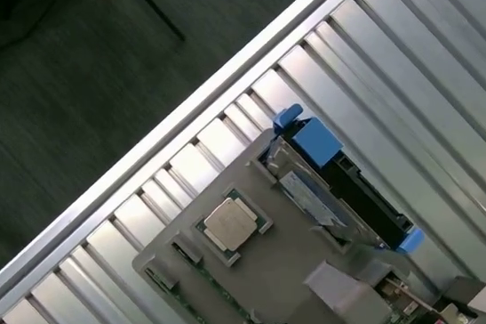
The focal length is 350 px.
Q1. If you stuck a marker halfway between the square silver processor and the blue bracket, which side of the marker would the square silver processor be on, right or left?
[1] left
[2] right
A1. 1

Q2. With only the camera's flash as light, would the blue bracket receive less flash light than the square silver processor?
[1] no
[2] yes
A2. 1

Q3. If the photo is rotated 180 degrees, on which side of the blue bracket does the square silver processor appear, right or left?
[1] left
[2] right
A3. 2

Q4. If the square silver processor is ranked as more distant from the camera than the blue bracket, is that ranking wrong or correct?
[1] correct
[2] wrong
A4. 1

